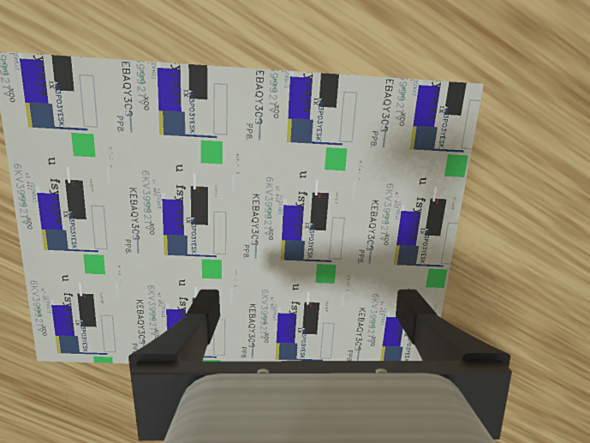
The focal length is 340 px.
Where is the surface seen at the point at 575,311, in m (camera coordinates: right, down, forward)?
(0.210, 0.068, 0.258)

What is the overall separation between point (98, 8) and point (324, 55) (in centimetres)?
13.4

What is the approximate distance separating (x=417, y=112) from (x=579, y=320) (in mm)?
203

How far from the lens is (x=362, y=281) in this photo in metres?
0.245

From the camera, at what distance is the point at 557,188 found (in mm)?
234

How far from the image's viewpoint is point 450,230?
0.780ft

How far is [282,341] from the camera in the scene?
0.833ft

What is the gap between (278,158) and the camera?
8.70 inches

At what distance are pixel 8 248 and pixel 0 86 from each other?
10.4cm

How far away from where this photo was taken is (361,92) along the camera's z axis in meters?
0.213

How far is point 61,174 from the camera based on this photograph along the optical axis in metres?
0.218

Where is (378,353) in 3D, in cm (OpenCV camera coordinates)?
(6.4, 10.1, 26.0)

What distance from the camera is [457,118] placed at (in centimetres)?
22.0

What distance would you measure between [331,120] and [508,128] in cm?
11.5

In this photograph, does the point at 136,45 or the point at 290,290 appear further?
the point at 290,290

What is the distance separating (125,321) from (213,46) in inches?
7.72

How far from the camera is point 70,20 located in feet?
0.646

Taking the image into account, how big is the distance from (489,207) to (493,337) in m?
0.102

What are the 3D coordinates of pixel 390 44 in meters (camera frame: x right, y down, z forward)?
(0.058, -0.107, 0.207)
